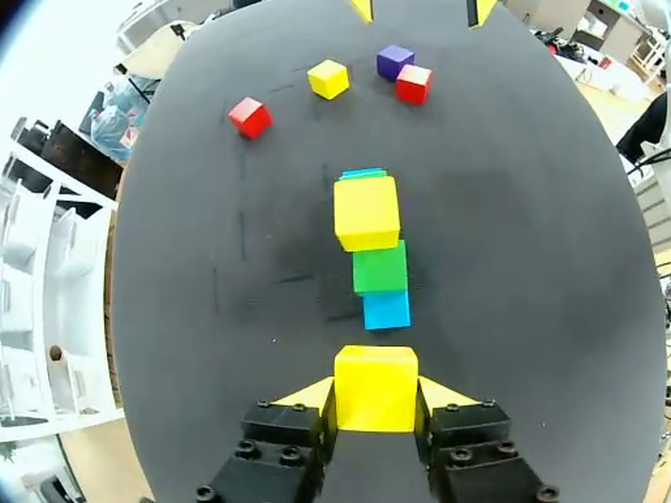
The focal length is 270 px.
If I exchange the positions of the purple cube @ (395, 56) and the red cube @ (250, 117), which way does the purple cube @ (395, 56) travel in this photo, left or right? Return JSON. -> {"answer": "left"}
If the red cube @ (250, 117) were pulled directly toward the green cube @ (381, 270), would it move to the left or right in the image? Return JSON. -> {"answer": "right"}
